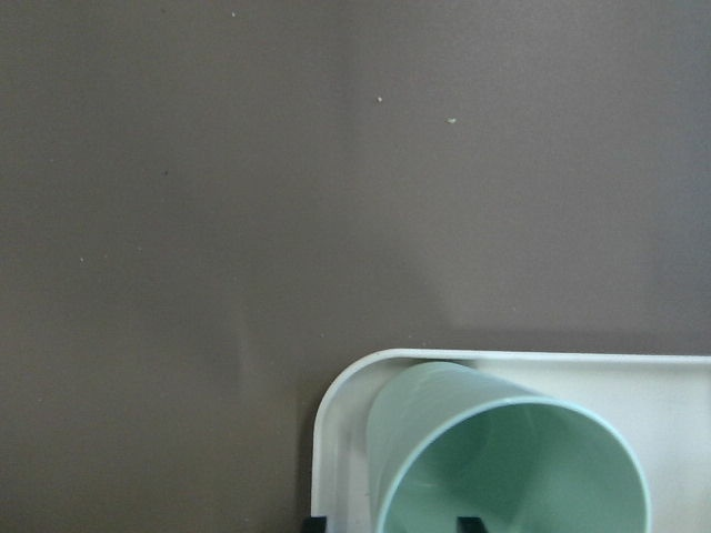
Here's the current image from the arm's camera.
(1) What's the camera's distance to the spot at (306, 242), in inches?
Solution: Estimated at 8.5 in.
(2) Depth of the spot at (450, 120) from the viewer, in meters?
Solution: Close to 0.218 m.
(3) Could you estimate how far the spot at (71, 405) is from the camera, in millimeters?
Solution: Maybe 211 mm.
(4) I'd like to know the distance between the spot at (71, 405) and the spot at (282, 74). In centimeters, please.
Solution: Best guess: 16.1 cm.
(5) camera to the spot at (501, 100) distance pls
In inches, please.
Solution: It's roughly 8.6 in from the lens.
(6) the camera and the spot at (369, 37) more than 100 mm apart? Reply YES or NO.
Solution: YES.
